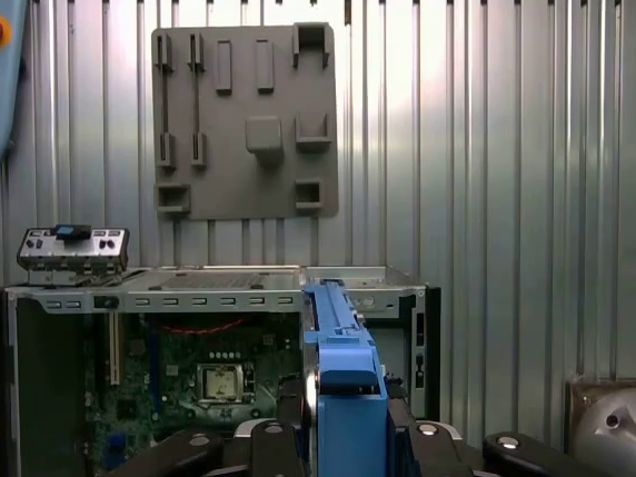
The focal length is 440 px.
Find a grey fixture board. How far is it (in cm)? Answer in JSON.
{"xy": [246, 93], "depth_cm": 49.7}
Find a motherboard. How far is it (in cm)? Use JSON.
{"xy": [175, 374], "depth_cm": 49.4}
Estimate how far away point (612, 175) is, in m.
0.52
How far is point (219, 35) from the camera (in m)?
0.49
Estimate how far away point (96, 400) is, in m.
0.49
